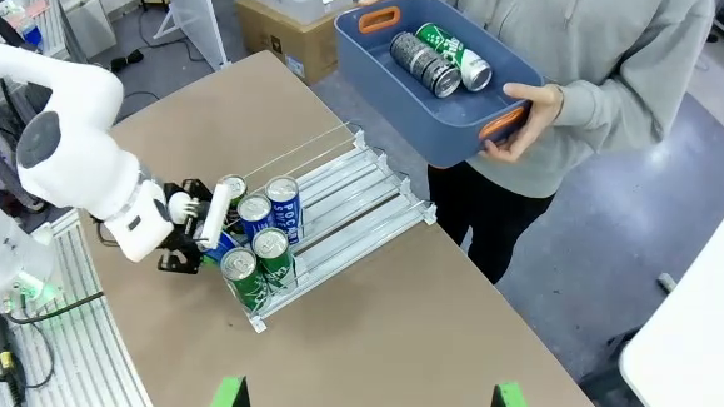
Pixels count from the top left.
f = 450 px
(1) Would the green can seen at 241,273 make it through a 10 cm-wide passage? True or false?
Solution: true
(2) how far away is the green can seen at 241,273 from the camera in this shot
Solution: ~61.9 cm
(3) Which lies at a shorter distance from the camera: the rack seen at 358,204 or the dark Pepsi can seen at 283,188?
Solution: the dark Pepsi can
